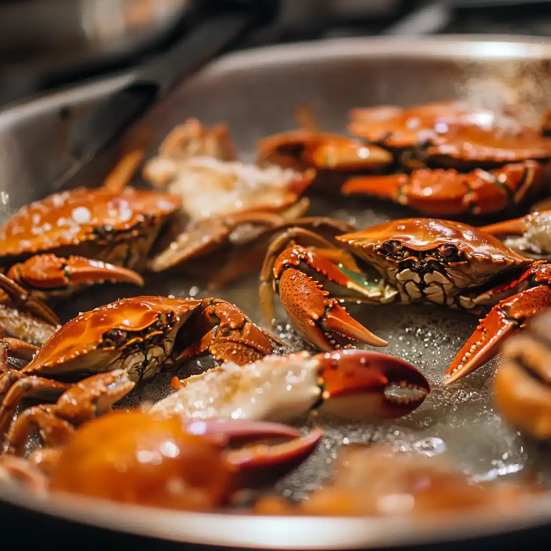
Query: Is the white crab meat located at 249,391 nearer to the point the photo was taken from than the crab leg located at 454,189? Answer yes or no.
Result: yes
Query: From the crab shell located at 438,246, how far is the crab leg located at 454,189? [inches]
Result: 2.8 in
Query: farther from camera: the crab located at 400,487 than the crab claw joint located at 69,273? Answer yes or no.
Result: no
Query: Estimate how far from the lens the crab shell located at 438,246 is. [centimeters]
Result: 38.8 cm
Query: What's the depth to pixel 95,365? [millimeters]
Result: 359 mm
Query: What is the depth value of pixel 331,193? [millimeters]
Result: 516 mm
